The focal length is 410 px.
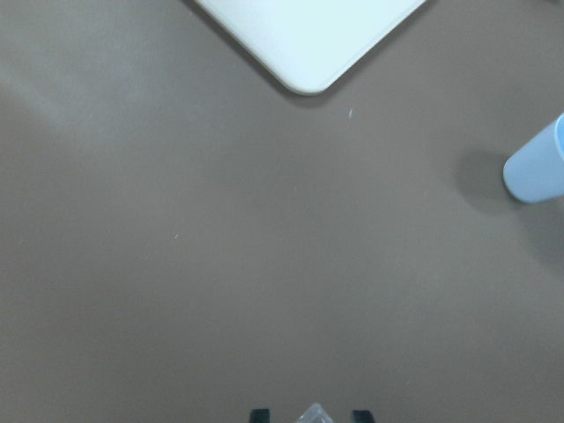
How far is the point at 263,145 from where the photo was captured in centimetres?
40.1

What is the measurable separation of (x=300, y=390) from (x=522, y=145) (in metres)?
0.388

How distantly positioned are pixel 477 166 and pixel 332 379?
0.288m

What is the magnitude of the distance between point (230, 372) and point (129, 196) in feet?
0.554

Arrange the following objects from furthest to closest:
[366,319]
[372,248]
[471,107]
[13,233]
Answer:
[471,107], [372,248], [366,319], [13,233]

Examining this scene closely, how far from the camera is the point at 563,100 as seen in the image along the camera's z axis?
21.24 inches

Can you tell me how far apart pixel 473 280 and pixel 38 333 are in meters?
0.387

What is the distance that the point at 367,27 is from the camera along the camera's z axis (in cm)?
49.0

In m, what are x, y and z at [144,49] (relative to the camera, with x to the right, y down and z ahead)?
(-0.135, -0.161, 0.403)

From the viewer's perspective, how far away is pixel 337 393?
1.115ft

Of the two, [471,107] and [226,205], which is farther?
[471,107]

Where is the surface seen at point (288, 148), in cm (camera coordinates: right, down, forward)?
(0.6, -6.5, 40.7)

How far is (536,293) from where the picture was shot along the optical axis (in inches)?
16.74

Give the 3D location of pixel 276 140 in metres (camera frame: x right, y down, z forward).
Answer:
(-0.006, -0.073, 0.406)

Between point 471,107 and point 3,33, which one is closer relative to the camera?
point 3,33

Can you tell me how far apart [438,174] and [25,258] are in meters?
0.397

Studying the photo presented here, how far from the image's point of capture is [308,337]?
0.349 m

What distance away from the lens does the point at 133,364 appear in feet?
1.012

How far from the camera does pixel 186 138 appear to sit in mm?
382

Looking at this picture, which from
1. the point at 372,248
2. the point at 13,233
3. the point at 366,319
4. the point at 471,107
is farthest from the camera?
the point at 471,107

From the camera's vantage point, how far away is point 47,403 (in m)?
0.287

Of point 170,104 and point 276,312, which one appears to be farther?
point 170,104

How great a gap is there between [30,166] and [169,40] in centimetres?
18.1
